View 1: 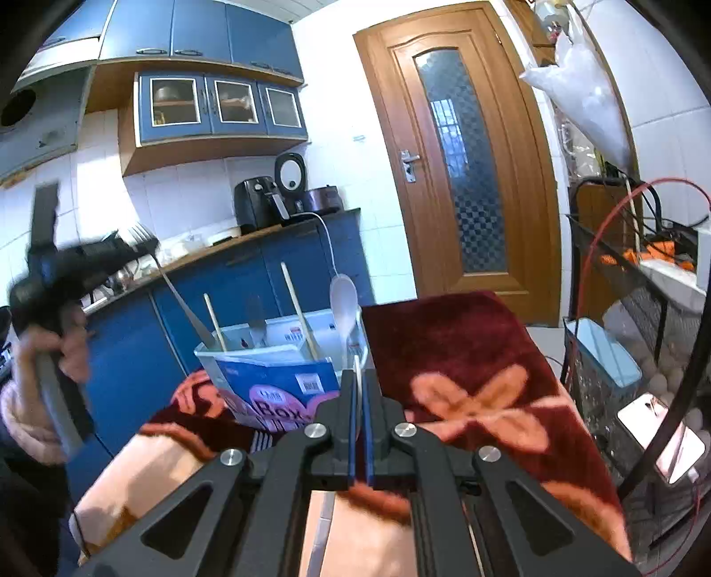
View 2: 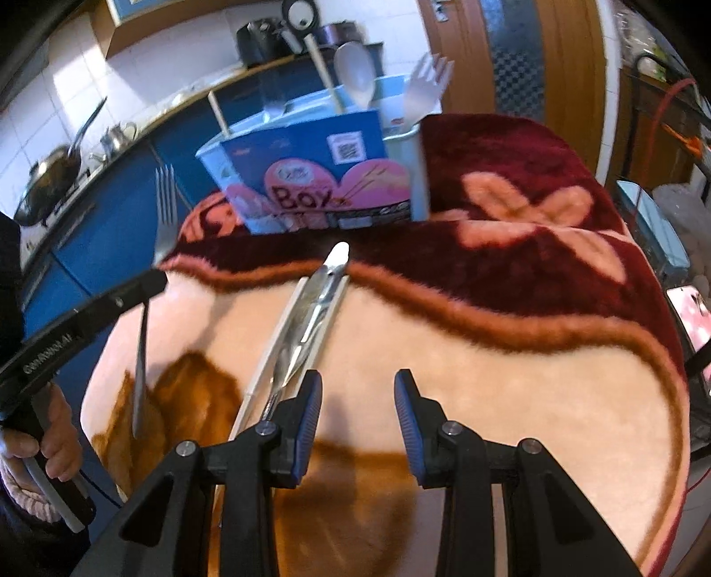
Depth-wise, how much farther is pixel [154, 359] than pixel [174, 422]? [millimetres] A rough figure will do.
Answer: 45
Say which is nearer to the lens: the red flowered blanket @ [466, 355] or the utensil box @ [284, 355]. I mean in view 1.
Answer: utensil box
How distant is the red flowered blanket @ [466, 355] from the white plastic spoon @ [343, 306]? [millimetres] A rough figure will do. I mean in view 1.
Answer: 179
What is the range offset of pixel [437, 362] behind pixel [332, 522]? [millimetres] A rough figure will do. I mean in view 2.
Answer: 36
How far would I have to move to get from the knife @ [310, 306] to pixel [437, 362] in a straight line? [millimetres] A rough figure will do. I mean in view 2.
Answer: 88
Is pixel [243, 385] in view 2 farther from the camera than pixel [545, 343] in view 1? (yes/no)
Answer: no
